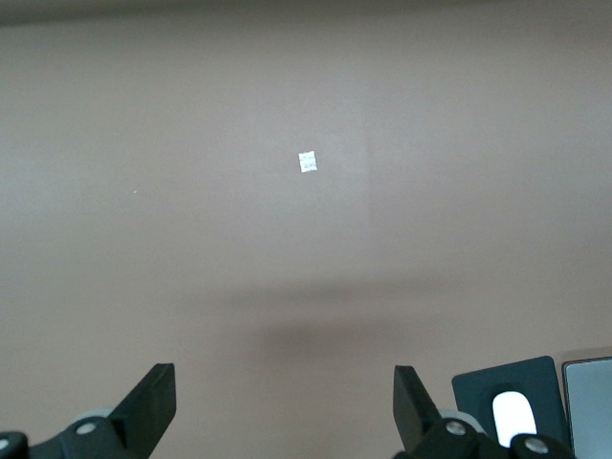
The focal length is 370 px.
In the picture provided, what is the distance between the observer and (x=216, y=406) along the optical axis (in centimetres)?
60.5

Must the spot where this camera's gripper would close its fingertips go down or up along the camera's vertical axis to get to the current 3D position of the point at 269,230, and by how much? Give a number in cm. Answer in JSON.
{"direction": "up", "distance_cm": 6.7}

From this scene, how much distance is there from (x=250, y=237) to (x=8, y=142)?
0.42m

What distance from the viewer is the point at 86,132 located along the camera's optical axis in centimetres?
58.3

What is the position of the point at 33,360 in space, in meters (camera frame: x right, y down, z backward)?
(-0.457, 0.210, -0.611)

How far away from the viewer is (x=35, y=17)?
57.3 centimetres

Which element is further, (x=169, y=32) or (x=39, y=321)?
(x=39, y=321)

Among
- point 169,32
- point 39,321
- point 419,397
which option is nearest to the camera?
point 419,397

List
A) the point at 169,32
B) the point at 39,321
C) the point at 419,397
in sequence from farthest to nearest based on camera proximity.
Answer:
the point at 39,321 → the point at 169,32 → the point at 419,397

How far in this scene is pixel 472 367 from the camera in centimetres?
58.4

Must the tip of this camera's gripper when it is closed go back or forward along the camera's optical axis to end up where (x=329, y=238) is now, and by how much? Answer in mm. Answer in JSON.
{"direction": "forward", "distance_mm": 416}

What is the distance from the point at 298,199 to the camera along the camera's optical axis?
0.58m

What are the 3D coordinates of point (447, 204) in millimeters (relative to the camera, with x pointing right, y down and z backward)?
(212, -45, -569)

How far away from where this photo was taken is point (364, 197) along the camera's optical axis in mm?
574

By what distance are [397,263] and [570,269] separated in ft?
0.88

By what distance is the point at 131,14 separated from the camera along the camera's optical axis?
567 millimetres

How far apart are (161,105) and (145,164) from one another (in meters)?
0.10

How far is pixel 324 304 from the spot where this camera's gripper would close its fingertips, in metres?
0.43

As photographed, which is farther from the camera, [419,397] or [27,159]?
[27,159]

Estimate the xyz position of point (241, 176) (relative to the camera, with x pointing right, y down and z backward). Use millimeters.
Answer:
(-106, -89, -579)

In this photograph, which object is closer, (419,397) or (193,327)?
(419,397)

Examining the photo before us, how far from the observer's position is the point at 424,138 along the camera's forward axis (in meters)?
0.56

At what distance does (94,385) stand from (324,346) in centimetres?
38.9

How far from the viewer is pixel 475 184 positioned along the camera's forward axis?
22.27 inches

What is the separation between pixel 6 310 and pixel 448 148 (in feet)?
2.49

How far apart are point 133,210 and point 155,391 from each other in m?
0.52

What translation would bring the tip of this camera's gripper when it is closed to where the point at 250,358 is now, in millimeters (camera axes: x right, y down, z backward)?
(-85, 139, -433)
